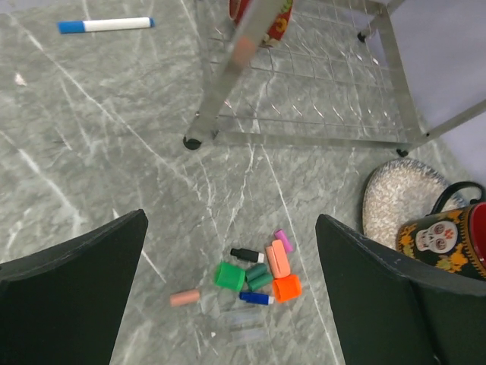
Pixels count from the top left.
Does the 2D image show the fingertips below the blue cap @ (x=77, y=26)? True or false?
True.
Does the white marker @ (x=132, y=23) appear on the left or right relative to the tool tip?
Going by the photo, left.
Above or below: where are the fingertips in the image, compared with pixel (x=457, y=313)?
In the image, the fingertips are above pixel (x=457, y=313).
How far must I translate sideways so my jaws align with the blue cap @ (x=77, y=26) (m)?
Roughly 0.208 m left for the blue cap @ (x=77, y=26).
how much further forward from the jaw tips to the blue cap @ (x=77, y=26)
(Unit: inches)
The blue cap @ (x=77, y=26): 12.1 in.
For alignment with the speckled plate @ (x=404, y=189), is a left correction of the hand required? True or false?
false
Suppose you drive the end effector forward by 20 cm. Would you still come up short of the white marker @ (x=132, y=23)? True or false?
true
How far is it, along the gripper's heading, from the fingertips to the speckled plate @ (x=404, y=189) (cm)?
Looks like 23.4 cm.
